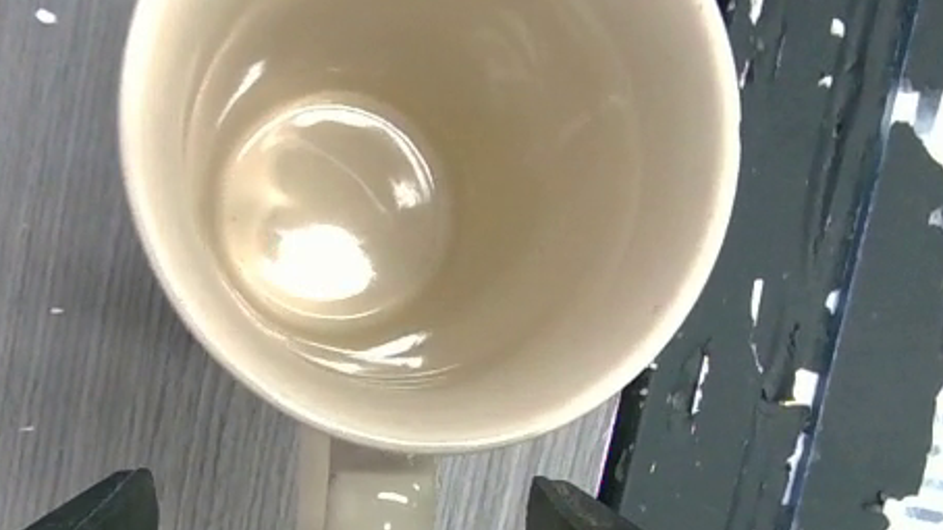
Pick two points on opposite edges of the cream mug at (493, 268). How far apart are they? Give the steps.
Physical size ≈ 8.0 cm
Edges: (154, 268), (709, 268)
Size in pixels = 709 − 154 = 555 px
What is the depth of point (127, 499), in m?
0.134
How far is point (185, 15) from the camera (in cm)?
12.7
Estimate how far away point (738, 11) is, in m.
0.277
